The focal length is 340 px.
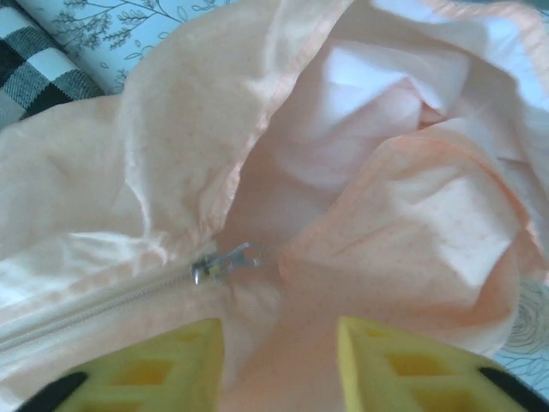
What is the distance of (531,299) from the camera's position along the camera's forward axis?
0.561ft

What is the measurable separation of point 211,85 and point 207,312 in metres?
0.101

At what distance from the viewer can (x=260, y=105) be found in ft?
0.480

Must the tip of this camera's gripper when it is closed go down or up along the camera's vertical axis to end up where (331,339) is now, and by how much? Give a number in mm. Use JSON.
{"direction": "down", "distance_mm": 25}

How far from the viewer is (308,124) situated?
16.4 cm

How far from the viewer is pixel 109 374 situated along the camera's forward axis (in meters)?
0.064

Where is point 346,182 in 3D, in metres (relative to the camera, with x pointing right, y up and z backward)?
(0.034, 0.011, -0.165)

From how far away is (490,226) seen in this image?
123 millimetres

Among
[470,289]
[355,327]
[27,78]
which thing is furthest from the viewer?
[27,78]

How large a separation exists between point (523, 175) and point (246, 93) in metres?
0.141

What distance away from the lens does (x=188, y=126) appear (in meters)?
0.144

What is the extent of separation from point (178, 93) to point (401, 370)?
0.131 meters

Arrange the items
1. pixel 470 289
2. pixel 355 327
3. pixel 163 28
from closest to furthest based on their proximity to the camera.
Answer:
1. pixel 355 327
2. pixel 470 289
3. pixel 163 28

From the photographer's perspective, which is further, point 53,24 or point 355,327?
point 53,24

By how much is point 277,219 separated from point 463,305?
88 millimetres

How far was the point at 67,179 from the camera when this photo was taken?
0.463 ft

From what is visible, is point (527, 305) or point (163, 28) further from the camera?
point (163, 28)

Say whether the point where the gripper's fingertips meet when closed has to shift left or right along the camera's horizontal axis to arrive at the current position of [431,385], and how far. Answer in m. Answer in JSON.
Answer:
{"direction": "right", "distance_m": 0.026}

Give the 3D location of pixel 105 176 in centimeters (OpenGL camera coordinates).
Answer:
(-7.4, 1.3, -14.4)

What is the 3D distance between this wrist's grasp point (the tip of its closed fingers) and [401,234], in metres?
0.073

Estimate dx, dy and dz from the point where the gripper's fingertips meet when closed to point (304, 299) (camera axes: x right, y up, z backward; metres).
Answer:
(0.012, -0.009, -0.067)

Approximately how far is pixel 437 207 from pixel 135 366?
0.117 meters

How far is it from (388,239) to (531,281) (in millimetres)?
94

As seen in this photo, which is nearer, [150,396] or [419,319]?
[150,396]

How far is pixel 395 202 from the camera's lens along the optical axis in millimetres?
142

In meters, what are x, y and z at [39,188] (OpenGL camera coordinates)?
(-0.099, 0.007, -0.138)

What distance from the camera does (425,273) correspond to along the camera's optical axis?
5.21 inches
